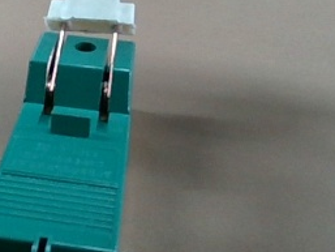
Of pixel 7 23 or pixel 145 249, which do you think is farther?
pixel 7 23

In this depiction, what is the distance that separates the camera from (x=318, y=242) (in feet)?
0.665

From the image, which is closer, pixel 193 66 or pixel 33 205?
pixel 33 205

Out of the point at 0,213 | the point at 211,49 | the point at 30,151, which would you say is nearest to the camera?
the point at 0,213

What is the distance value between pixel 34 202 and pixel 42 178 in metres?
0.011

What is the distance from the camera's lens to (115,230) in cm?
15.1

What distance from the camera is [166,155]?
232 mm

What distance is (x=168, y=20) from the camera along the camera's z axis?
357mm

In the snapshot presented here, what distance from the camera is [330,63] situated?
0.334m

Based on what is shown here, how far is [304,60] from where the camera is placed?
0.333 m

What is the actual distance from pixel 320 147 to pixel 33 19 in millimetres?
196

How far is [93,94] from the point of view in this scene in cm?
19.2

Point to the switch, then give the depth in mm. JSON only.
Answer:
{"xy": [61, 150], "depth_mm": 174}

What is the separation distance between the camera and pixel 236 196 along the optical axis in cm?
21.7

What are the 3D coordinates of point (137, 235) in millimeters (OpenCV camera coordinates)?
(-12, 41, 189)

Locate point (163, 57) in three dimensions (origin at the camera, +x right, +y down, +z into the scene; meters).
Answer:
(-0.003, -0.041, 0.309)

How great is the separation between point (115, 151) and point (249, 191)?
6.9cm

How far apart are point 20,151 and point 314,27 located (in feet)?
0.888
